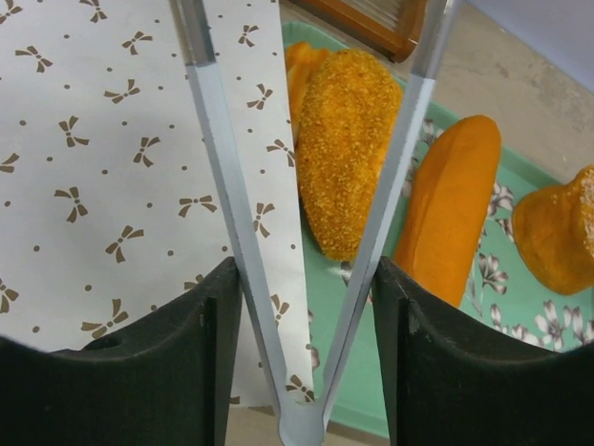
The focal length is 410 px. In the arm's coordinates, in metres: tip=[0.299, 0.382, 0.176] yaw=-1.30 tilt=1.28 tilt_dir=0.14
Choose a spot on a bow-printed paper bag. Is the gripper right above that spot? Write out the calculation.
Bow-printed paper bag: at (64, 230)
Where the gripper would land: (276, 286)
Gap right in the image ≈ -0.088 m
Gap up in the image ≈ 0.020 m
Image right, in the arm's axes = (cos(yaw), sin(yaw)) = (cos(-1.30), sin(-1.30)) = (0.267, -0.964)
Image up, in the arm's axes = (-sin(yaw), cos(yaw)) = (0.964, 0.267)
Move = gap right × image right + gap up × image up = -0.088 × (0.267, -0.964) + 0.020 × (0.964, 0.267) = (-0.004, 0.090) m
Target = tip + move = (0.299, 0.382) + (-0.004, 0.090) = (0.295, 0.472) m
Length of the move = √((-0.004)² + 0.090²) = 0.090 m
Lined up (within 0.02 m)? 0.090 ≥ 0.02, so no
